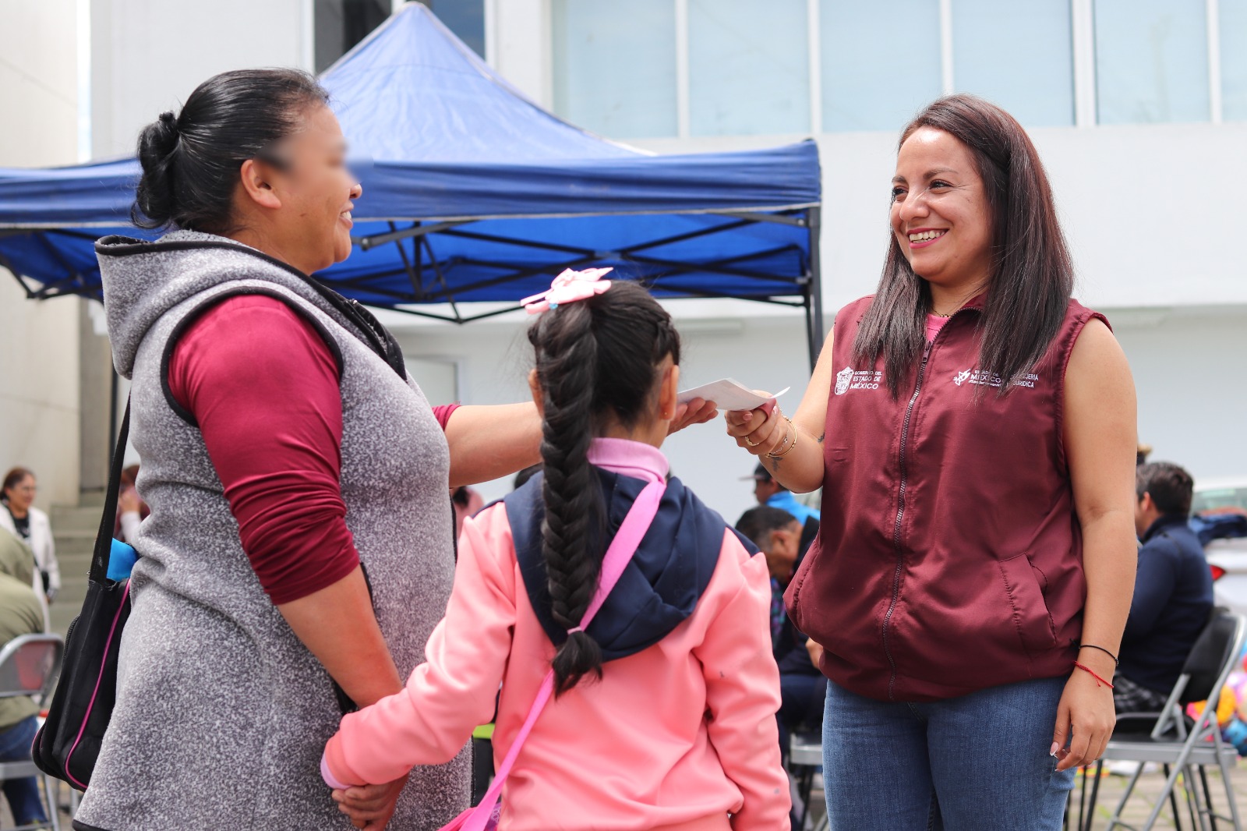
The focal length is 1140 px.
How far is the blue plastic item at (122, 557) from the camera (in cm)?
169.8
